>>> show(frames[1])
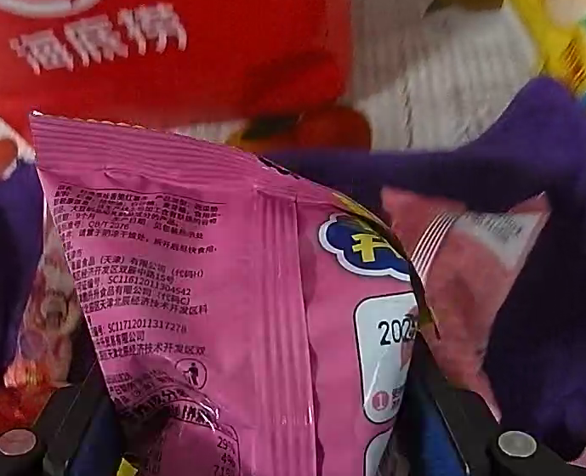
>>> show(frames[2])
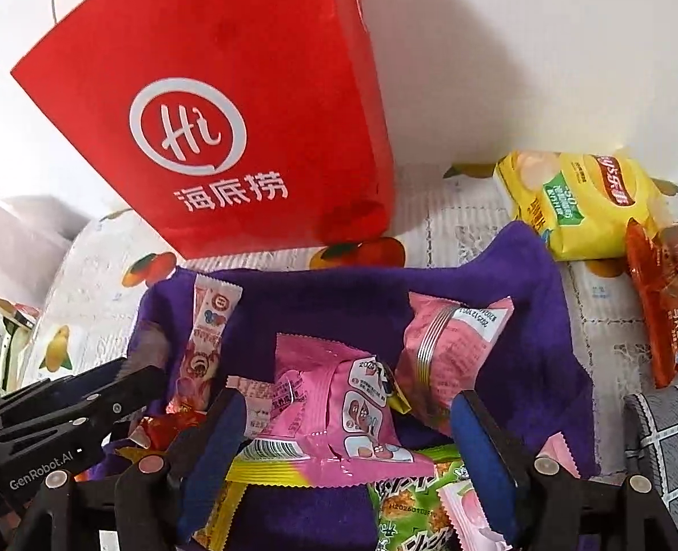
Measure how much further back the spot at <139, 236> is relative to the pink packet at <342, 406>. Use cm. approx. 26.0 centimetres
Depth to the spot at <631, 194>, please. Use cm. approx. 22.3 centimetres
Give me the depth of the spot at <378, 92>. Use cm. approx. 27.0 centimetres
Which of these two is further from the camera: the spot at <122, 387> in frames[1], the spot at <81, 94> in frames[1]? the spot at <81, 94> in frames[1]
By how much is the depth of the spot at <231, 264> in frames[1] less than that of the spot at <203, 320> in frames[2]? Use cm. 15.1 centimetres
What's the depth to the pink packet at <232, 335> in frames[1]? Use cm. approx. 9.7 centimetres
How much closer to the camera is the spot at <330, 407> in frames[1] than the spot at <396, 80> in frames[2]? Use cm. 18.3 centimetres
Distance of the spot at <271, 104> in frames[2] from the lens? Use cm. approx. 18.3 centimetres
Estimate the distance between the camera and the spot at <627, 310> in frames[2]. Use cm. approx. 21.5 centimetres
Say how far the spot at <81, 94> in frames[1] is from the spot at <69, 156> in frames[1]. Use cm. approx. 19.2 centimetres
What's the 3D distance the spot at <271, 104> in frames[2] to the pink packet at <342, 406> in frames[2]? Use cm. approx. 16.4 centimetres
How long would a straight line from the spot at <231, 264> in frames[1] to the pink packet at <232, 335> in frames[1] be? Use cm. approx. 1.4 centimetres
